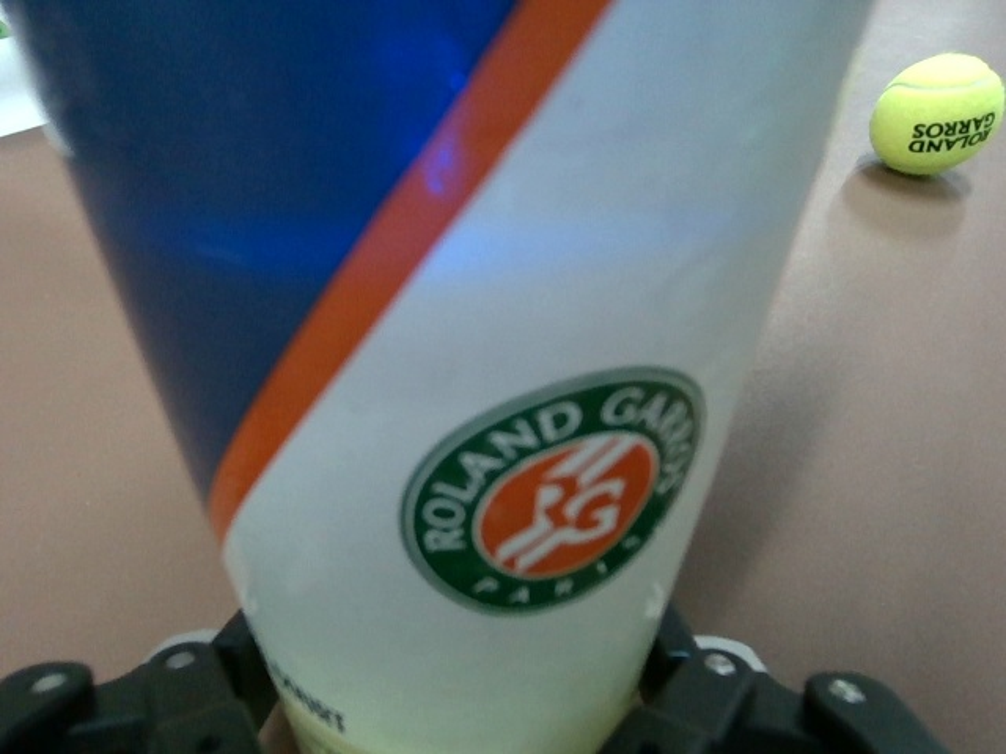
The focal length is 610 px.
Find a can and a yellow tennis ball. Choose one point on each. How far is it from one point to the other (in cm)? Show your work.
Can: pixel (473, 395), depth ≈ 6.4 cm
Yellow tennis ball: pixel (939, 115), depth ≈ 34.9 cm
Offset in the image plane ≈ 29.7 cm
Depth offset = 34.9 - 6.4 = 28.5 cm
Distance = sqrt(offset in the image plane^2 + depth offset^2) = sqrt(29.7^2 + 28.5^2) = 41.2 cm
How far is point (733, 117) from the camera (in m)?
0.065
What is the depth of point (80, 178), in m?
0.060
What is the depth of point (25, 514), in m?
0.189
